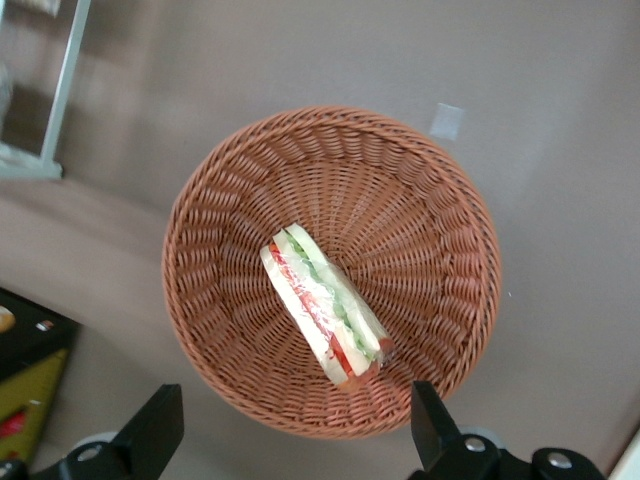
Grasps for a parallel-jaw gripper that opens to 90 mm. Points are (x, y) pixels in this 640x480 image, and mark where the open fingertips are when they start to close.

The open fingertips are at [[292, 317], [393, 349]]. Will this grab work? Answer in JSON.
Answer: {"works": false, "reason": "slips"}

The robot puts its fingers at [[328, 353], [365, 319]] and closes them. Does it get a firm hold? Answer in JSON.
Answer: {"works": false, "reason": "too_narrow"}

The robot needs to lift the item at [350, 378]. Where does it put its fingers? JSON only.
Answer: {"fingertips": [[306, 362], [378, 299]]}

